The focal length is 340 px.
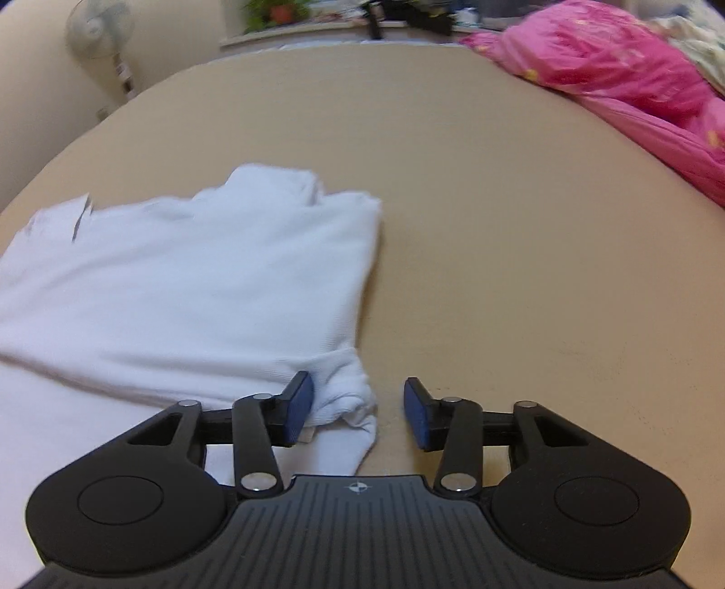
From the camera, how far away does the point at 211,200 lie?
10.24 inches

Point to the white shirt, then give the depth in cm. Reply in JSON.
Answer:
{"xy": [190, 290], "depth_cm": 19.5}

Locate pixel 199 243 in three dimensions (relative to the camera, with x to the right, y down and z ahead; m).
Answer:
(-0.113, -0.043, 0.220)

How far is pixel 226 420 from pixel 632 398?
223mm

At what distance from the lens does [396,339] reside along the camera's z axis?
7.68 inches

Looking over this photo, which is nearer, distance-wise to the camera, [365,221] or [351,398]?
[351,398]

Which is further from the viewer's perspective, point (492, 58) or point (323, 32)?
point (323, 32)

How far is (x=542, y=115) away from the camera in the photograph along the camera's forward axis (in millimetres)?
468

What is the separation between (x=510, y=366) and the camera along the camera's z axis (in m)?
0.179

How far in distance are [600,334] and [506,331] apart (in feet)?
0.244

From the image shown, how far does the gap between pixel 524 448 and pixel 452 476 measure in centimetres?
2.3

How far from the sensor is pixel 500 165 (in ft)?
1.081

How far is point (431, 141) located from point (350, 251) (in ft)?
0.821

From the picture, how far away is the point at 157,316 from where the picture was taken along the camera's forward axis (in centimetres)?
18.3

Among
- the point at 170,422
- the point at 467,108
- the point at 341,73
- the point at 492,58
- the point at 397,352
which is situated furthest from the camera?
the point at 492,58

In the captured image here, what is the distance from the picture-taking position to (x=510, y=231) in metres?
0.255

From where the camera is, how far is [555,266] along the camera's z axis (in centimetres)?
23.0

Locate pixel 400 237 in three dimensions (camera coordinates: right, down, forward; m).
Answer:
(0.031, -0.050, 0.252)
